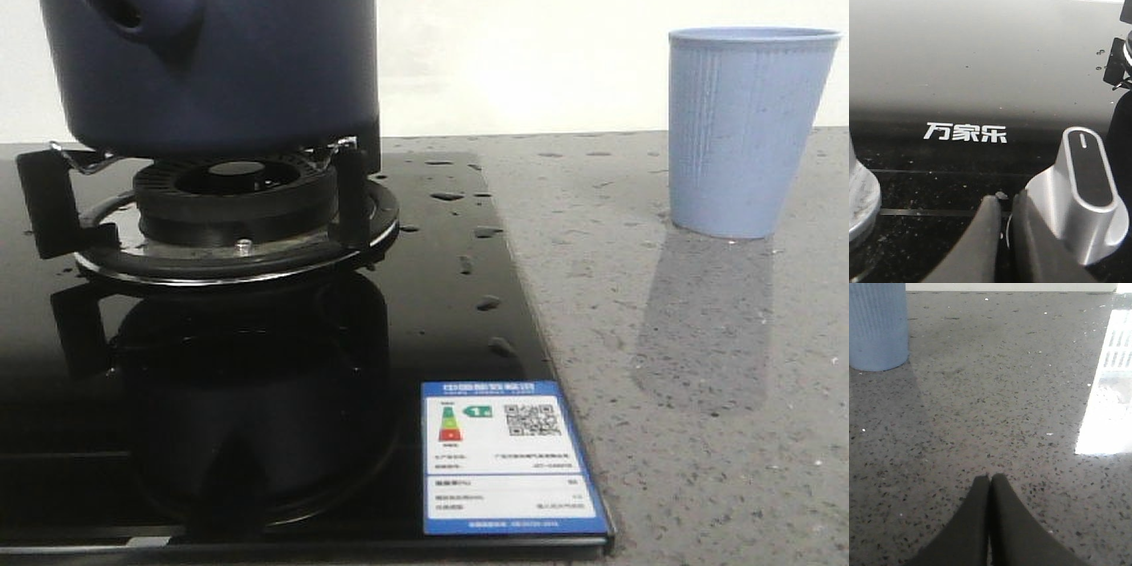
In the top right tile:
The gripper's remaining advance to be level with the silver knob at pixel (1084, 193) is 7 mm.
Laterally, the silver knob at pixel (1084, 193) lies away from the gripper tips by 26 mm right.
